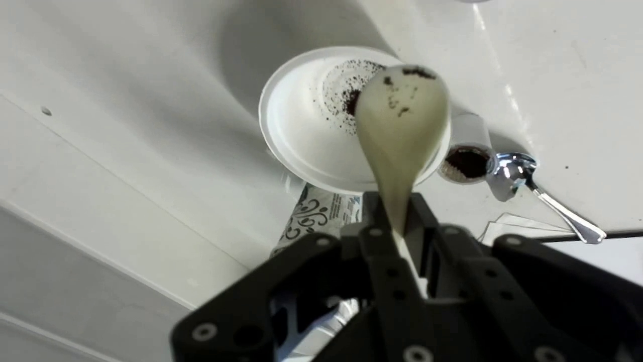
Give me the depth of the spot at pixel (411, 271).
approximately 9.8 cm
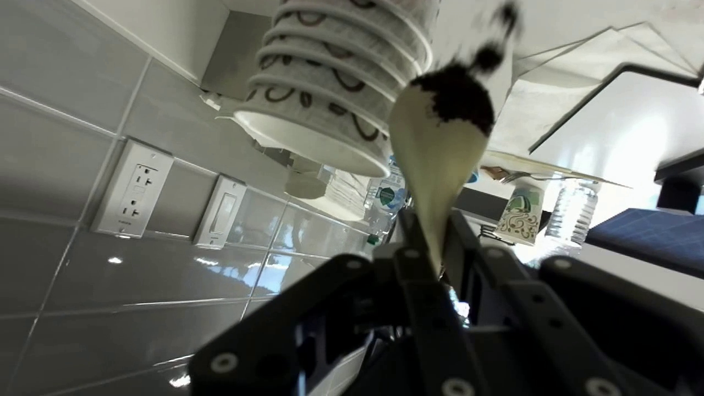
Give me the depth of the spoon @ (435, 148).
approximately 15.2 cm
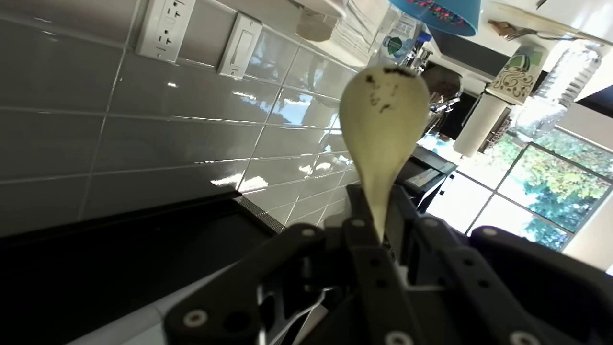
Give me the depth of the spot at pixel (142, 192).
approximately 69.3 cm
